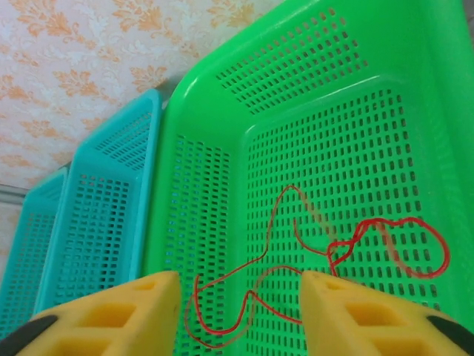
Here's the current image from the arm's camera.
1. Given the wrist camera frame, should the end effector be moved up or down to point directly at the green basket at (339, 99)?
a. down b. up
b. up
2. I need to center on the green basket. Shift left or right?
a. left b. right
b. right
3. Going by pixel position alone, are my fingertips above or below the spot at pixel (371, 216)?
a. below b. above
a. below
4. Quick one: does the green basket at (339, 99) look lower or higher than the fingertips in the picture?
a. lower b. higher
b. higher
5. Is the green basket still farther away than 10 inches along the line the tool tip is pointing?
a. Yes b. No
b. No
